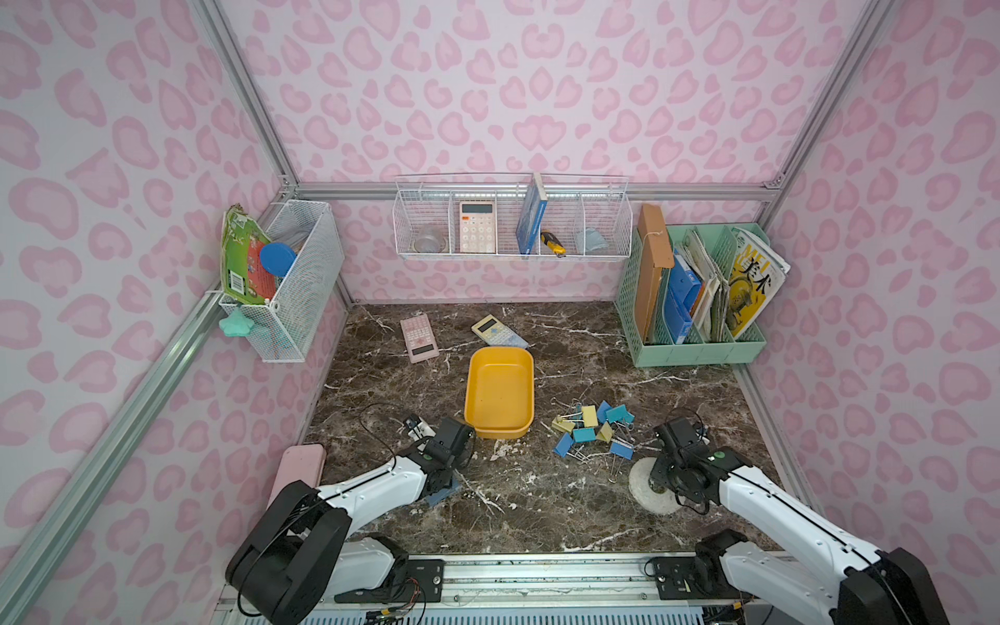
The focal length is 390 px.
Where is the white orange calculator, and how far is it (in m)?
(477, 230), 0.963 m
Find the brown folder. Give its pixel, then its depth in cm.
(654, 253), 85.5 cm
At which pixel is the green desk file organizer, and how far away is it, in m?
(688, 295), 0.975 m
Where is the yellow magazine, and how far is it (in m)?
(759, 271), 0.992 m
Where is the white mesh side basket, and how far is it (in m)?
(313, 230), 0.837 m
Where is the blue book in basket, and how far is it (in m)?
(532, 214), 0.889 m
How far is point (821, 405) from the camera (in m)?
0.89
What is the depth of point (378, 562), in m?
0.61
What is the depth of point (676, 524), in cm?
81.4
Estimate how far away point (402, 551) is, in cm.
67.2
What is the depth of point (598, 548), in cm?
78.8
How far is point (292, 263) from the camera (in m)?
0.77
